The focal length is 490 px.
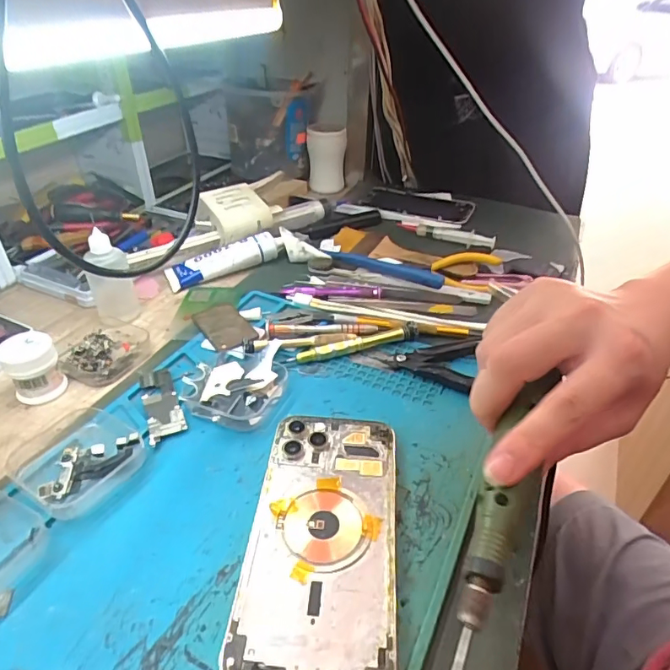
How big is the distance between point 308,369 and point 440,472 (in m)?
0.130

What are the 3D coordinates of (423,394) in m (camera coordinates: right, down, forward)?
(0.066, 0.044, 0.368)

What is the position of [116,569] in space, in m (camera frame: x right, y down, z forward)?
(-0.114, 0.122, 0.257)

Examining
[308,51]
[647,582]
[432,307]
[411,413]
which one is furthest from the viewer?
[308,51]

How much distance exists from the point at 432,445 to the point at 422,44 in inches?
14.72

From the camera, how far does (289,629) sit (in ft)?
0.754

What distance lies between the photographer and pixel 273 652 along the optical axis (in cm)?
22.2

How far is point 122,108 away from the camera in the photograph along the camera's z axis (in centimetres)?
53.8

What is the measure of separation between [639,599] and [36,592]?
536 millimetres

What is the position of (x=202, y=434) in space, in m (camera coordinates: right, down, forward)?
(-0.089, 0.067, 0.333)

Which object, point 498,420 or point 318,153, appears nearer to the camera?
point 498,420

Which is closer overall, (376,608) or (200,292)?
(376,608)

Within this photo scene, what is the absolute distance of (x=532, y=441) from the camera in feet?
0.698

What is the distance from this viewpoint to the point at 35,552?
25.8 centimetres

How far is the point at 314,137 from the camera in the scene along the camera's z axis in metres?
0.650

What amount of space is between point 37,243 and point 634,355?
53.1 centimetres

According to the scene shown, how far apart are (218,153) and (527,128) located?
46.6 centimetres

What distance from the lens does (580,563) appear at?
542 mm

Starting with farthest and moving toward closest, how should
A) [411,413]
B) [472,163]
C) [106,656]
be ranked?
[472,163]
[411,413]
[106,656]

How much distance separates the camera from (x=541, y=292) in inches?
10.42

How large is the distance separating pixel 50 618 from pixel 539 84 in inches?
25.07

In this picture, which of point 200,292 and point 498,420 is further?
point 200,292

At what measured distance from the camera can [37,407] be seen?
356 mm
